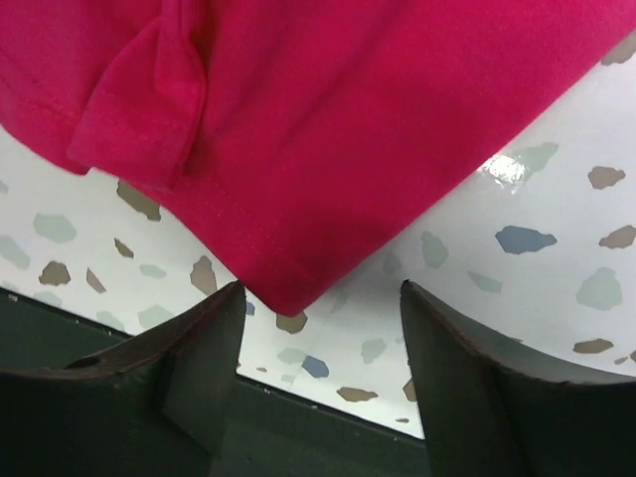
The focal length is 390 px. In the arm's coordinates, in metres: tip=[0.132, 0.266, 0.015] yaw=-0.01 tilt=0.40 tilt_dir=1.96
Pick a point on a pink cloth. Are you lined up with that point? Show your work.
Pink cloth: pixel (296, 128)
Where the gripper would land: (322, 291)
Error right in the image ~ -0.008 m
Error up in the image ~ 0.061 m
Image right, in the arm's axes = (cos(yaw), sin(yaw)) = (cos(-0.01), sin(-0.01)) = (1.000, -0.010)
Image up, in the arm's axes = (-sin(yaw), cos(yaw)) = (0.010, 1.000)
Move = error right * image right + error up * image up = -0.008 * (1.000, -0.010) + 0.061 * (0.010, 1.000) = (-0.007, 0.061) m
Target = tip + move = (0.132, 0.266) + (-0.007, 0.061) = (0.125, 0.327) m
Distance to move = sqrt((-0.007)**2 + 0.061**2) = 0.061 m
Lined up (within 0.02 m)? 0.061 >= 0.02, so no
